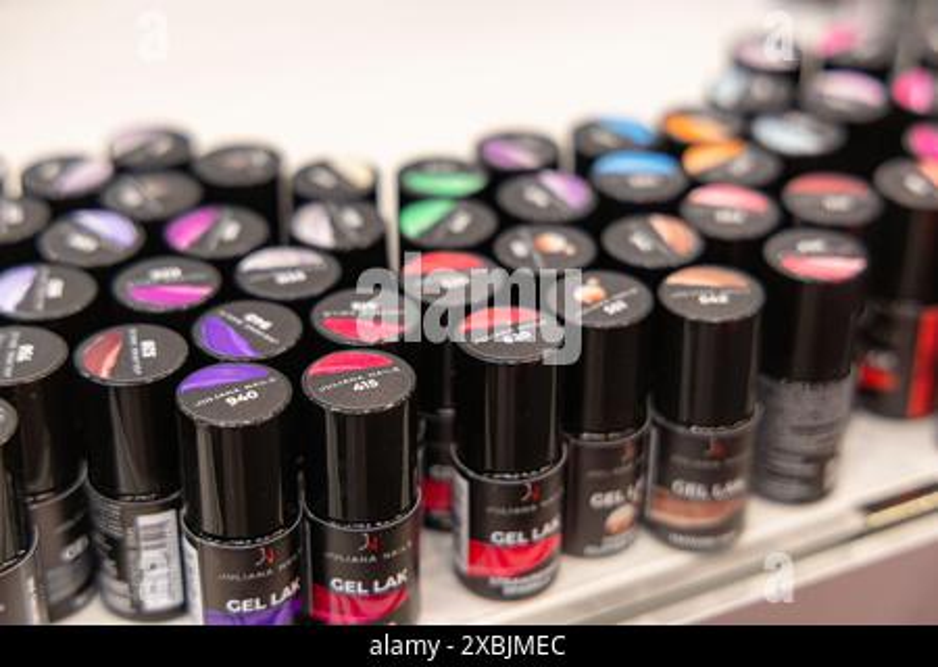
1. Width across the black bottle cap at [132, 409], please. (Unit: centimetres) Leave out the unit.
1.9
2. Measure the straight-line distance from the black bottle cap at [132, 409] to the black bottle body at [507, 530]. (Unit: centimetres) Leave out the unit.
8.8
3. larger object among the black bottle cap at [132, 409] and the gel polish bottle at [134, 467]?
gel polish bottle
